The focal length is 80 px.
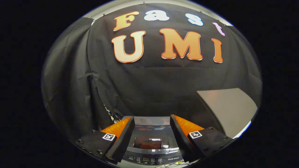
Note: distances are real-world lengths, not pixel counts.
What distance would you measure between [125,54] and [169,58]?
386 millimetres

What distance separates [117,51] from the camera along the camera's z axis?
0.595 m

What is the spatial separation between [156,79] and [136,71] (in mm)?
204

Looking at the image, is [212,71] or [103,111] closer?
[212,71]

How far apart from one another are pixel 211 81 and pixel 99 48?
1.278m

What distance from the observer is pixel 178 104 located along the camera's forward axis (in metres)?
0.772

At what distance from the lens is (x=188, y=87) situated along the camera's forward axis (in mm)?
674

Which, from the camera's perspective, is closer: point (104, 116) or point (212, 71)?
point (212, 71)

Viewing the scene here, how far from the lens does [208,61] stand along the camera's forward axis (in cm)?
53.4

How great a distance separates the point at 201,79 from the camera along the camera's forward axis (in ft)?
2.038

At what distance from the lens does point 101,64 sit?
2.123 feet

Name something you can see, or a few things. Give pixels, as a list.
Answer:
- washing machine (151, 149)
- lid (150, 134)

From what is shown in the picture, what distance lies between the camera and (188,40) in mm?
476

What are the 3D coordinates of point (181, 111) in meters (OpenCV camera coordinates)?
(0.366, 0.382, 0.820)

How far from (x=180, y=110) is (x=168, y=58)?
0.662 meters

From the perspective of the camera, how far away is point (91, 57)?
558 mm

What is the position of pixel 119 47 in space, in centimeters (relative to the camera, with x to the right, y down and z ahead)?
(-29.8, -40.2, 57.3)

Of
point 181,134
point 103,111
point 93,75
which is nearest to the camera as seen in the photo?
point 181,134
